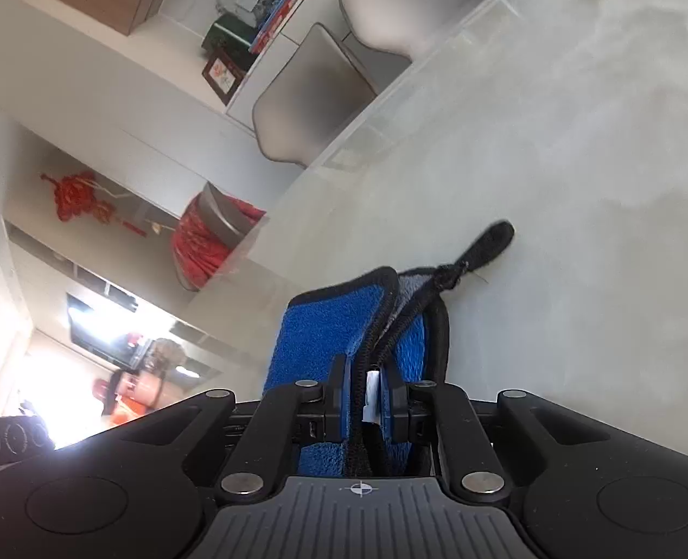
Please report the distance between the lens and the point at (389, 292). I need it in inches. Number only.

6.3

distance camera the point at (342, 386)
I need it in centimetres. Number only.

9.8

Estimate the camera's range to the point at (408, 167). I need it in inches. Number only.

11.9

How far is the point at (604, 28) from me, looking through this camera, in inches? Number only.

6.6

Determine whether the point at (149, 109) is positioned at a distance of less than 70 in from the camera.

yes

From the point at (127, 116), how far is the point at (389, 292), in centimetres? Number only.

167.3

